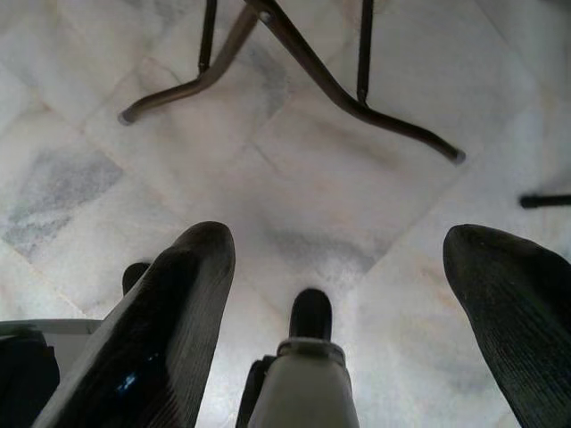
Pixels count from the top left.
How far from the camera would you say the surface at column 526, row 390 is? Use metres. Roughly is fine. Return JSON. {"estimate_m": 0.07}
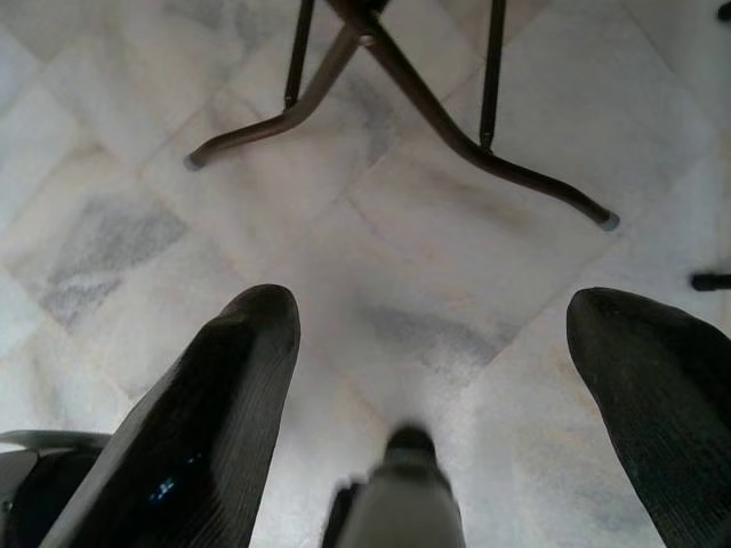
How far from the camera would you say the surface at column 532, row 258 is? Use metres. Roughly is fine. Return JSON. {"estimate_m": 0.66}
